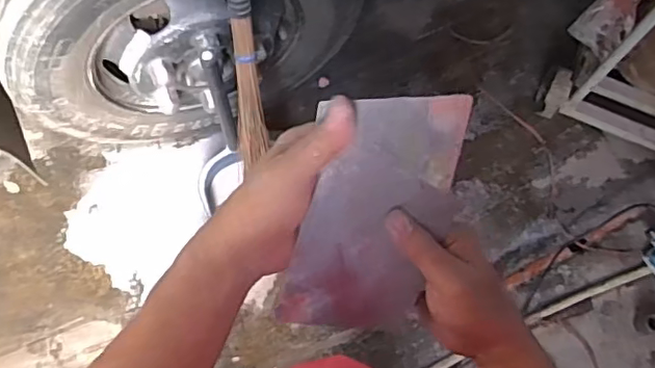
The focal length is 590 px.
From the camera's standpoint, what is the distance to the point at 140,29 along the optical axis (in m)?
1.16

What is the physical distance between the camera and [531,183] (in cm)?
177.3

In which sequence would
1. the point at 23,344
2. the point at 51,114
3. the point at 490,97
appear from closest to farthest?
the point at 51,114
the point at 23,344
the point at 490,97

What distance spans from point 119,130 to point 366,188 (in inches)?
47.79

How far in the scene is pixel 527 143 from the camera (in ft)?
5.81

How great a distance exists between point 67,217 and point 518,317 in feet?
4.68

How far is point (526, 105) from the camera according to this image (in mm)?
1836

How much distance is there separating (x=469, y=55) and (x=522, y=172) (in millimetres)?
420

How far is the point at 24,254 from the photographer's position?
1.55 metres

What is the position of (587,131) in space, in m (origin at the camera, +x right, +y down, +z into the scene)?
(0.818, -0.165, 1.850)

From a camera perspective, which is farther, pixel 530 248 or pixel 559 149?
pixel 559 149

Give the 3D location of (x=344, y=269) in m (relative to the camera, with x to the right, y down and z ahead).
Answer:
(0.012, 0.062, 0.423)

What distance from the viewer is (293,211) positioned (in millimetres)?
373

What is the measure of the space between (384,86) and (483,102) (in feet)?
1.05

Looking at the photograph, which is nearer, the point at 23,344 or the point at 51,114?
the point at 51,114

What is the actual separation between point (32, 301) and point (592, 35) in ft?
5.49

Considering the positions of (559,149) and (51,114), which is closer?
(51,114)

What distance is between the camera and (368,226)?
0.41m

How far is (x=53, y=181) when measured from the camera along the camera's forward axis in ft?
5.29

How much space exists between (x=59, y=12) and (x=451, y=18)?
1267 mm

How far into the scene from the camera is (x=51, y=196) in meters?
1.60

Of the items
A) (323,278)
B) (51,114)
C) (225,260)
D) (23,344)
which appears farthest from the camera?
(23,344)

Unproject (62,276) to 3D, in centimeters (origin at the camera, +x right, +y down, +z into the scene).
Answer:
(-69.4, 24.1, 154.5)
